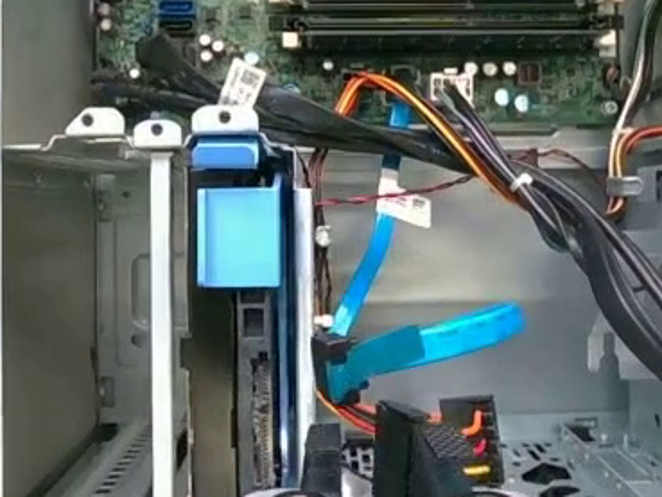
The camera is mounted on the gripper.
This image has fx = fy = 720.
Query: What distance is pixel 52,92 from the camera at? Measure in millimeters. Leave out the unit.
Result: 257
Query: What depth would a depth sensor at the camera report for pixel 481,383? Measure in millimeters. Leave out the unit.
Result: 354
Query: What is the depth value of pixel 112,225? Measure in millimeters. Leave out the unit.
Result: 340
Query: Of the two, pixel 436,203 and pixel 22,356, which is closest to the camera?
Result: pixel 22,356
Query: Tell me how far into the scene pixel 564,153 sits, measured from the camera. Measure in millimeters. Leave out the unit.
Result: 329
Query: Depth to pixel 533,370, please. Measure in millimeters. Leave out the unit.
Result: 354
Query: How far would I have to move to get from pixel 533,370 to pixel 481,383 in a straight line? Measure in millimeters. Leave out the unit.
Result: 26
